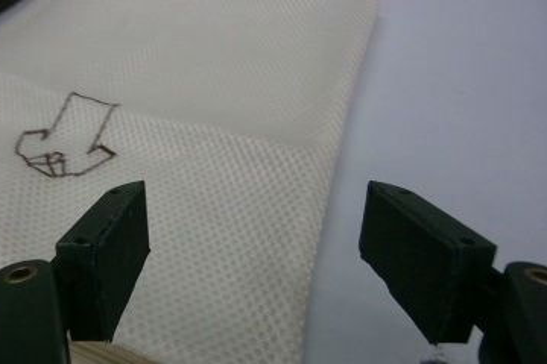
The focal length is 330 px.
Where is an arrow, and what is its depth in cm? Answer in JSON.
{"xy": [67, 137], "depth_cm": 19.6}
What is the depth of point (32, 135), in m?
0.197
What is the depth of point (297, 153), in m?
0.179
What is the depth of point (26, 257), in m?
0.150
